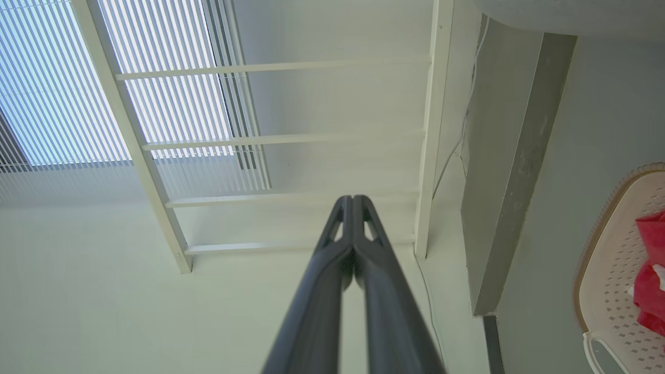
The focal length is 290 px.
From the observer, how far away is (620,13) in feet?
0.55

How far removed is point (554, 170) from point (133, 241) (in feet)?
4.49

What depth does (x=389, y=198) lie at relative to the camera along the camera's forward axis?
1062mm

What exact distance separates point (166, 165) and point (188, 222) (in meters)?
0.24

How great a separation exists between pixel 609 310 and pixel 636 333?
41 millimetres

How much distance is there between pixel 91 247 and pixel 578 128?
155.9 centimetres

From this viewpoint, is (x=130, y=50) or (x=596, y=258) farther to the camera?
(x=130, y=50)

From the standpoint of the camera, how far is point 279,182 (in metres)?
1.10

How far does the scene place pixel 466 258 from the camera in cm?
99.6

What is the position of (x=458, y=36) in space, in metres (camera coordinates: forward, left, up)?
(0.828, -0.377, 0.449)

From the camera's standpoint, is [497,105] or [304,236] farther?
[304,236]

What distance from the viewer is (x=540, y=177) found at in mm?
680

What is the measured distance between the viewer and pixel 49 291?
3.513 ft

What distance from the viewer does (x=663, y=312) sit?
0.35 meters

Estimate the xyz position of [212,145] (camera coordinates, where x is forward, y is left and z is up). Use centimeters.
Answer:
(86.3, 35.3, 12.3)

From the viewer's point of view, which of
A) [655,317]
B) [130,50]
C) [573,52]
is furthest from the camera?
[130,50]

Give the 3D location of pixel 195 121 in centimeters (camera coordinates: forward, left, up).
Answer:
(85.7, 40.3, 19.4)

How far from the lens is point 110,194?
1155 millimetres

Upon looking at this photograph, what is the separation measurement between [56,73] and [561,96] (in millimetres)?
1505

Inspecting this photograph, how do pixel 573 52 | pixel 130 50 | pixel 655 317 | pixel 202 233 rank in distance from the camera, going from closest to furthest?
pixel 655 317
pixel 573 52
pixel 130 50
pixel 202 233

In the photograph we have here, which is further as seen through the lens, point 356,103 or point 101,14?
point 356,103

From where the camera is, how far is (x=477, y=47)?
2.681 feet

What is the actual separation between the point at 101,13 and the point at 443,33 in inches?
32.85
